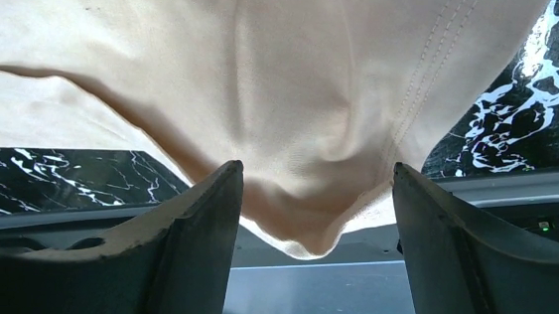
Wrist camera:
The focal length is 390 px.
Tell me the sideways distance I'd have to cover to line up with the tan cloth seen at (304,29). Report lengths in inches.
left: 0.2 inches
Forward distance along the approach axis, fingertips to the tan cloth, in inches?
1.7 inches
